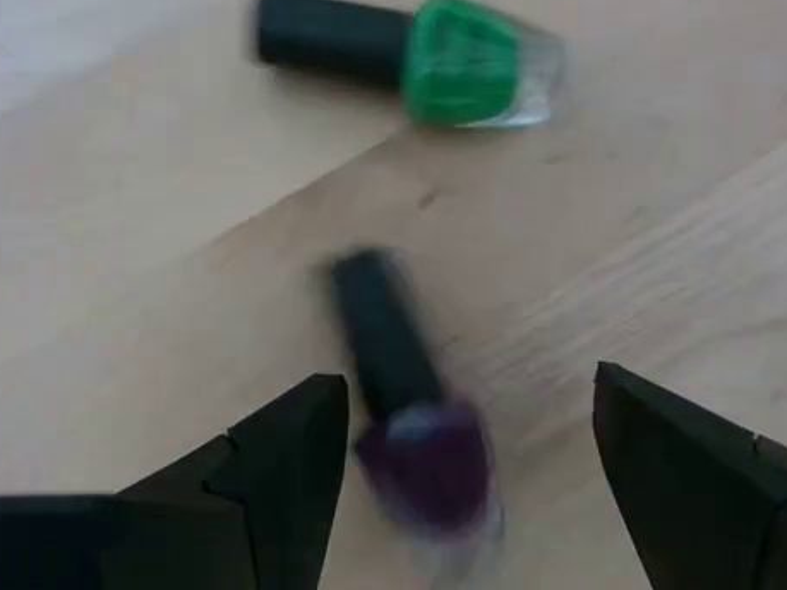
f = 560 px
State whether the cap at 338,38 appears left or right of the gripper.
left
How much should the claw move across and up or down to aim at the green bottle at 468,60 in cm? Count right and up as positive.
(0.0, 6.0)
fingertips—the purple nail polish bottle at 422,445 distance in cm?
1.5
What forward distance along the approach axis separates the fingertips from the cap at 338,38 in cm?
2.1
